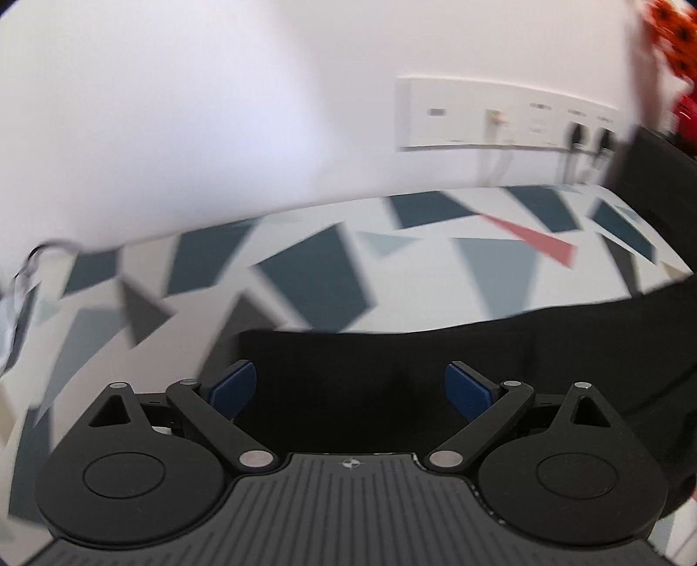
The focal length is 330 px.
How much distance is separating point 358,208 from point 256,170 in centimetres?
12.9

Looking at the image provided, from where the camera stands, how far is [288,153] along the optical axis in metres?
0.344

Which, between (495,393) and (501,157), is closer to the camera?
(495,393)

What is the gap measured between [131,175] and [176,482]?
387 millimetres

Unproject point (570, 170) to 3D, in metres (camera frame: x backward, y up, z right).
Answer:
(-0.425, 0.196, 0.367)

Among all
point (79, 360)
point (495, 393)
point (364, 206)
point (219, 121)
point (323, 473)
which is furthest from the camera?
point (364, 206)

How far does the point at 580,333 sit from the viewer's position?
223 millimetres

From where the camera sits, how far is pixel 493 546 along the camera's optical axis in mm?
35

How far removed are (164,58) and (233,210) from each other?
208 mm

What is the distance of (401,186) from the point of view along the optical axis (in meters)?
0.402

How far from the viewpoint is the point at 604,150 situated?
403mm

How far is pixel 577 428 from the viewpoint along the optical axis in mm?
61

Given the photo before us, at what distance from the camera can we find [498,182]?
1.394 feet

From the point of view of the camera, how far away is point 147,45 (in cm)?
21.5

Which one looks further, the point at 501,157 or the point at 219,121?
the point at 501,157

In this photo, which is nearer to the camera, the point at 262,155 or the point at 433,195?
the point at 262,155

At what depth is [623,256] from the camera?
0.998 ft

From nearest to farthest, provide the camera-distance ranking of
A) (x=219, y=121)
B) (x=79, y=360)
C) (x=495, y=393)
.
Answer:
(x=495, y=393) → (x=79, y=360) → (x=219, y=121)

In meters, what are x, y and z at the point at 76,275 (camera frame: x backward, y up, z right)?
(-0.320, 0.016, -0.365)

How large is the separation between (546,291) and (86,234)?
561mm

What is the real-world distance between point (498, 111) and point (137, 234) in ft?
1.633

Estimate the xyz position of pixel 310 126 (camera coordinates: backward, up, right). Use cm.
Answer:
(-32.7, 17.9, -4.3)

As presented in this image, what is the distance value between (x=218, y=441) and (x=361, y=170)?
362 mm
